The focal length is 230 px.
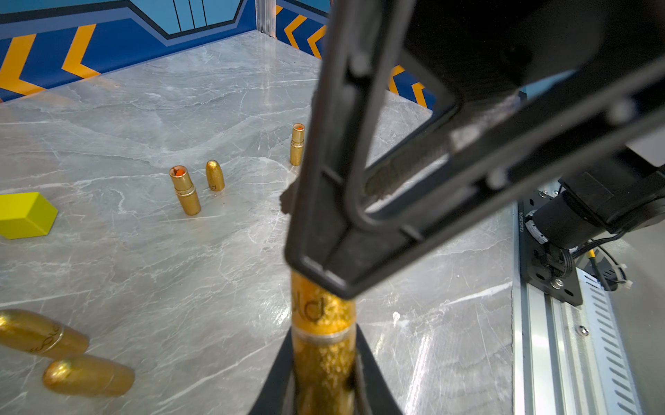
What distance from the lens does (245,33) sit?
24.31 inches

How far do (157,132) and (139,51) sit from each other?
26.1 centimetres

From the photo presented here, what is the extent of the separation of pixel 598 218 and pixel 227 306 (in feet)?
1.424

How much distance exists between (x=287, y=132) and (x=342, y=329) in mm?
371

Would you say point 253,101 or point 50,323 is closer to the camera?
point 50,323

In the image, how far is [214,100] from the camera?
0.416 m

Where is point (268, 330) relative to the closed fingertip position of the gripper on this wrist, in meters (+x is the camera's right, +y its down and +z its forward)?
(-0.053, 0.061, 0.121)

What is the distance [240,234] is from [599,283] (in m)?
0.495

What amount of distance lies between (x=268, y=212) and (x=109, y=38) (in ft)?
1.478

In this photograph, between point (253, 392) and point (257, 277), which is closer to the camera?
point (253, 392)

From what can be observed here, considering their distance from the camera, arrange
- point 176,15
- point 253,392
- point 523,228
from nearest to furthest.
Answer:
1. point 253,392
2. point 523,228
3. point 176,15

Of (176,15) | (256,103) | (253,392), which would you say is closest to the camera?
(253,392)

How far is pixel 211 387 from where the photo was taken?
0.610 ft

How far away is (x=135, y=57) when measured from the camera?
1.537ft

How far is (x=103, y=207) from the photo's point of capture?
0.259m

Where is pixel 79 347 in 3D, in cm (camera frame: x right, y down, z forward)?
(-18.8, 10.4, 17.8)

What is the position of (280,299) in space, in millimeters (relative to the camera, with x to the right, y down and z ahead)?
(-46, 91, 235)

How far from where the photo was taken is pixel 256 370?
7.78 inches

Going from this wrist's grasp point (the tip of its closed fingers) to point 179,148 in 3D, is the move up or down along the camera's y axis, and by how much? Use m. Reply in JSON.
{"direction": "up", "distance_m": 0.122}

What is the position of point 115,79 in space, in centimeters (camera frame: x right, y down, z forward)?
(-36.4, -20.1, 40.3)

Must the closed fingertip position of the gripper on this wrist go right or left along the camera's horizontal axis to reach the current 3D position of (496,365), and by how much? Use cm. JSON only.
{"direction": "right", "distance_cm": 17.3}

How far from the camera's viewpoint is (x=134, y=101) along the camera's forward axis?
1.232 ft

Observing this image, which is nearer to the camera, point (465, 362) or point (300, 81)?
point (465, 362)

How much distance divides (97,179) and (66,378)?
23.2cm

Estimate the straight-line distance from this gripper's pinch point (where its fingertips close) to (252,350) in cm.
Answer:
14.6

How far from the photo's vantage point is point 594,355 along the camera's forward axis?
0.261 meters

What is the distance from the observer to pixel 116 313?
0.204 m
